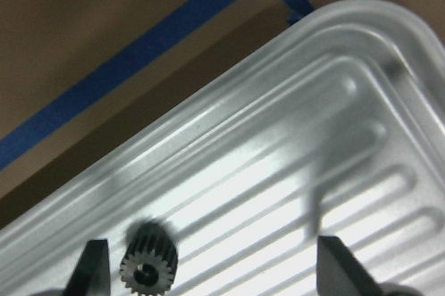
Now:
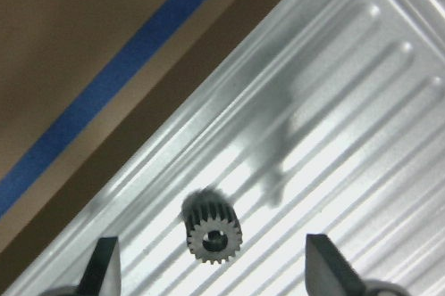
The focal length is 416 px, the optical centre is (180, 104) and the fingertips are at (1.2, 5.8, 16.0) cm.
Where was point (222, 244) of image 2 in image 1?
[152, 280]
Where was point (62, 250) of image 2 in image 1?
[0, 248]
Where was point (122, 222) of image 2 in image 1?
[69, 232]
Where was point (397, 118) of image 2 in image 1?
[358, 198]
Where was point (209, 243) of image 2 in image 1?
[143, 275]
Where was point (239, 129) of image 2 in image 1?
[205, 165]
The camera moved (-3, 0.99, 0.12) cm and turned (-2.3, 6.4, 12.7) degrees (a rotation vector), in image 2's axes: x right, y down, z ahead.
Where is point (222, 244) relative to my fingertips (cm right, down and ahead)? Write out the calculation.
Same point in image 1: (152, 280)
Lens distortion: small
Corrected for the turn = (152, 280) rotated by (2.3, -6.4, -12.7) degrees = (144, 269)
Disparity in x = 144 - 222 = -78 px
Pixels from centre = 144 - 180 = -36 px
Depth = (focal length · move right - pixels from centre · move ahead) / disparity = (416 · (-3) - (-36) · 0.12) / (-78) = (-1248 - (-4.32)) / (-78) = -1243.68 / (-78) = 15.9 cm
Right of the camera = (x - centre x) · depth / focal length = (222 - 180) · 15.9 / 416 = 1.6 cm
Down from the camera = (y - centre y) · depth / focal length = (244 - 104) · 15.9 / 416 = 5.4 cm
Offset = (right, down, depth) - fingertips = (1.6, 5.4, 15.9) - (1.2, 5.8, 16.0) = (0.4, -0.4, -0.1) cm
Between the fingers? yes
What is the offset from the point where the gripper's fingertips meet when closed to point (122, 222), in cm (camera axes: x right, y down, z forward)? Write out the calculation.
Same point in image 1: (69, 232)
Lens distortion: small
Corrected for the turn = (69, 232) rotated by (2.3, -6.4, -12.7) degrees = (50, 245)
Disparity in x = 50 - 122 = -72 px
Pixels from centre = 50 - 180 = -130 px
Depth = (focal length · move right - pixels from centre · move ahead) / disparity = (416 · (-3) - (-130) · 0.12) / (-72) = (-1248 - (-15.6)) / (-72) = -1232.4 / (-72) = 17.1 cm
Right of the camera = (x - centre x) · depth / focal length = (122 - 180) · 17.1 / 416 = -2.4 cm
Down from the camera = (y - centre y) · depth / focal length = (222 - 104) · 17.1 / 416 = 4.9 cm
Offset = (right, down, depth) - fingertips = (-2.4, 4.9, 17.1) - (1.2, 5.8, 16.0) = (-3.6, -0.9, 1.1) cm
Between the fingers? maybe
